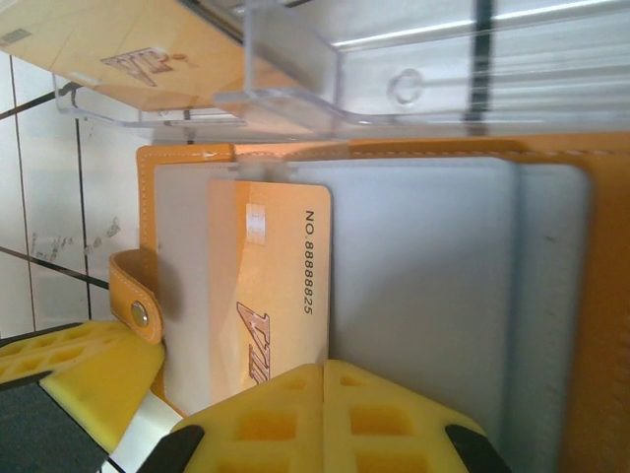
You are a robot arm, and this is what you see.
- What's the camera depth reading for the spot at pixel (x=141, y=222)?
- ~0.15 meters.
- How far is the spot at pixel (x=205, y=248) from where the picture was taken?
- ~0.12 meters.
- Does the spot at pixel (x=172, y=310) or the spot at pixel (x=287, y=226) sit farther from the camera?
- The spot at pixel (x=172, y=310).
- what's the real distance the spot at pixel (x=141, y=222) to the spot at pixel (x=286, y=348)
- ~0.09 meters.
- how far is it the spot at pixel (x=310, y=119) to the spot at pixel (x=310, y=240)
- ~0.03 meters.
- How far is the spot at pixel (x=310, y=240) from me, looking through this camera?
- ~0.09 meters.
